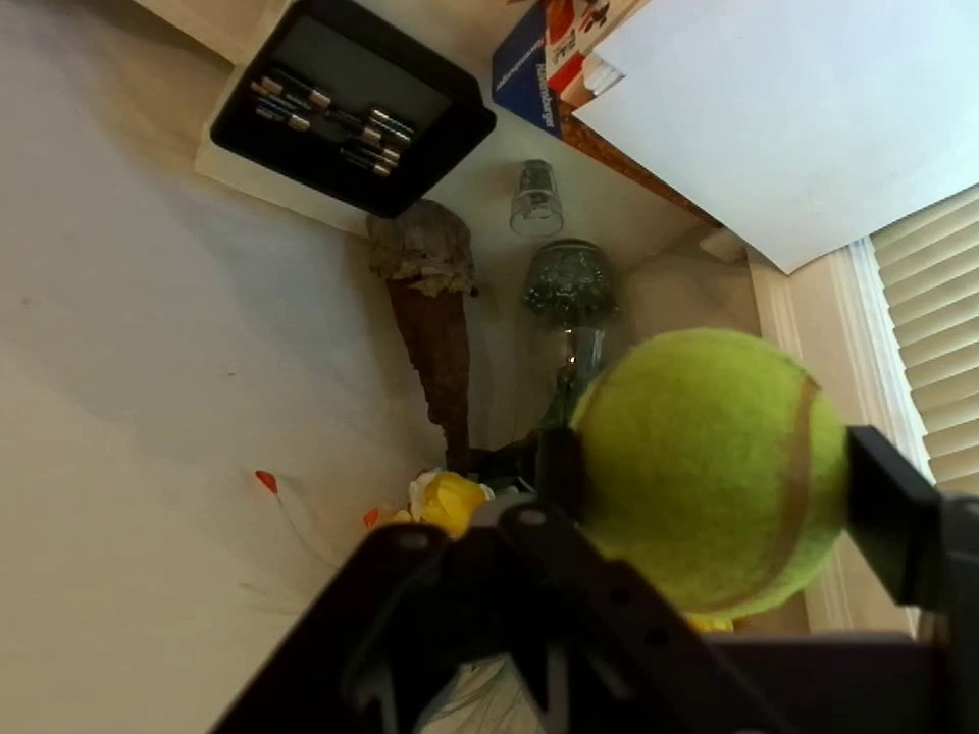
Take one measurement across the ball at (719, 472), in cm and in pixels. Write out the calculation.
Real span ≈ 5.8 cm
Endpoints: (600, 378), (826, 557)
Span in the image = sqrt((826 - 600)^2 + (557 - 378)^2) = 288 px
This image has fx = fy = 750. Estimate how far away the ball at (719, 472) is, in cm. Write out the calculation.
Distance from the camera = focal length * real span / span in the image = 750 * 5.8 / 288 = 15.1 cm
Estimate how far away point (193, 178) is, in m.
0.705
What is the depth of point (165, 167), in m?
0.690
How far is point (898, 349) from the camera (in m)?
0.632
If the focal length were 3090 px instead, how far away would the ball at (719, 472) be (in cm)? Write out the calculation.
Distance from the camera = focal length * real span / span in the image = 3090 * 5.8 / 288 = 62.2 cm
